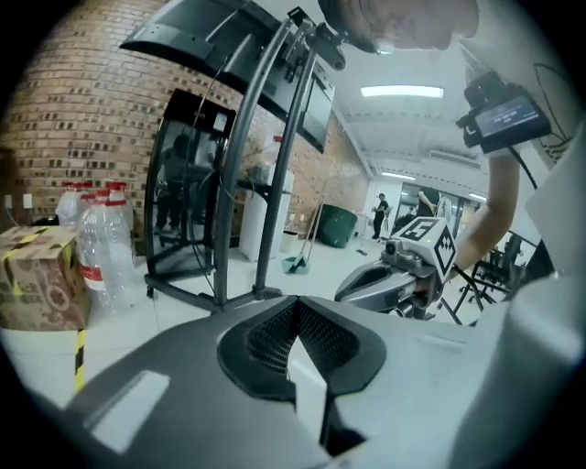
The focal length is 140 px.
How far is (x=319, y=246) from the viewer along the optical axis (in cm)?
218.8

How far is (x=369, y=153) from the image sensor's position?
12.827 feet

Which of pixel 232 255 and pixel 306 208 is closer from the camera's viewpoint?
pixel 232 255

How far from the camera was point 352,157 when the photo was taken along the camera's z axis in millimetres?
3197

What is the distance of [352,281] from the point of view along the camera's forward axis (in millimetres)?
198

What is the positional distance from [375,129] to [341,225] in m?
2.92

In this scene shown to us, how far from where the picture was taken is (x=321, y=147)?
2.641 feet

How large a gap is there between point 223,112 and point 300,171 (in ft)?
4.54

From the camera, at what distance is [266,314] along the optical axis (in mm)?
77

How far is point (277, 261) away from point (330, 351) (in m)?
1.28

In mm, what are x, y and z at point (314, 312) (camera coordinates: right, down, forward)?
(12, 53, 82)

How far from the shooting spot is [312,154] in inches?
77.11

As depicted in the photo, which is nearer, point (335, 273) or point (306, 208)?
point (335, 273)

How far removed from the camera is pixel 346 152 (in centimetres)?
288.1

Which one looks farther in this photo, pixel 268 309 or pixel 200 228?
pixel 200 228

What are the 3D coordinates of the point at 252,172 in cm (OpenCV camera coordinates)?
(-20.1, -27.5, 59.9)

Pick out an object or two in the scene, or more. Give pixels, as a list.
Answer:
- stand (262,157)

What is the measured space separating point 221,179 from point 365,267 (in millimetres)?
432
